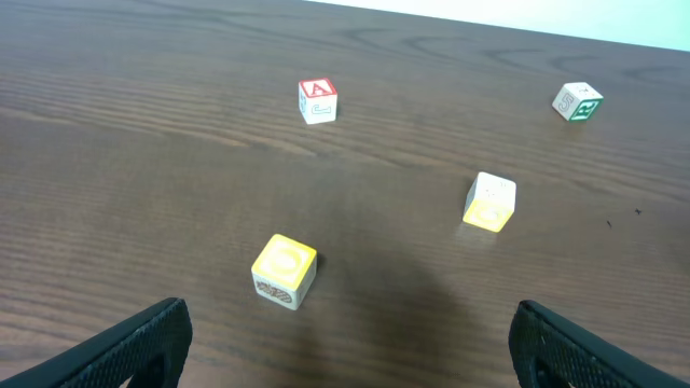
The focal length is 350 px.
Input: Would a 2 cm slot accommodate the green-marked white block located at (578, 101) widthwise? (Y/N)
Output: N
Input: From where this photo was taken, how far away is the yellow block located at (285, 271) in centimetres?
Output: about 20.4 cm
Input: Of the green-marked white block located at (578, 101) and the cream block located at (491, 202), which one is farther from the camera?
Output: the green-marked white block
